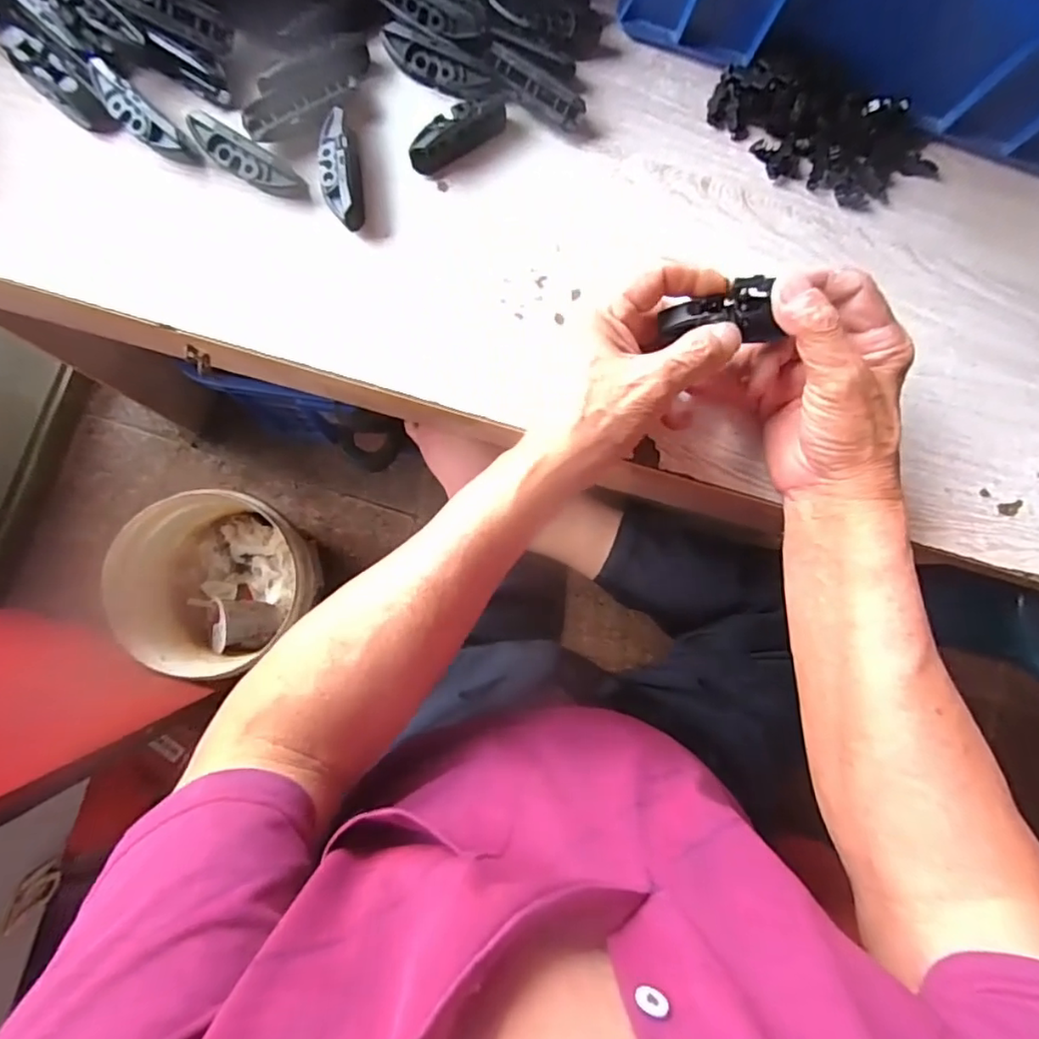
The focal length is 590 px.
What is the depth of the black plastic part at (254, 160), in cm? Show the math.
Edge pixels: (186, 121), (308, 196)
Actual span ≈ 8.5 cm
Span in pixels = √((308 - 186)² + (196 - 121)²) = 143 px
Distance from the camera = focal length × actual span / span in pixels = 590 × 8.5 / 143 = 35.1 cm
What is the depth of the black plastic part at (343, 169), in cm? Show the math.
Edge pixels: (339, 106), (350, 231)
Actual span ≈ 7.5 cm
Span in pixels = √((350 - 339)² + (231 - 106)²) = 125 px
Distance from the camera = focal length × actual span / span in pixels = 590 × 7.5 / 125 = 35.4 cm
